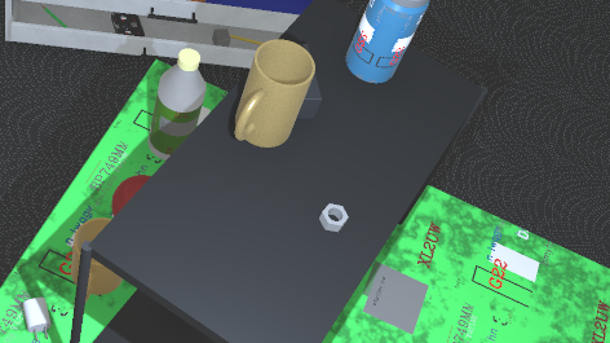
**Question:** Which is nearer to us in this shot, the surface at (60,25) or the jar at (389,22)?
**Answer:** the jar at (389,22)

**Question:** Which is nearer to us in this shot, the surface at (368,294) or the nut at (334,211)?
**Answer:** the nut at (334,211)

**Question:** Which is nearer to us in this shot, the surface at (105,278) or the surface at (246,157)?
**Answer:** the surface at (246,157)

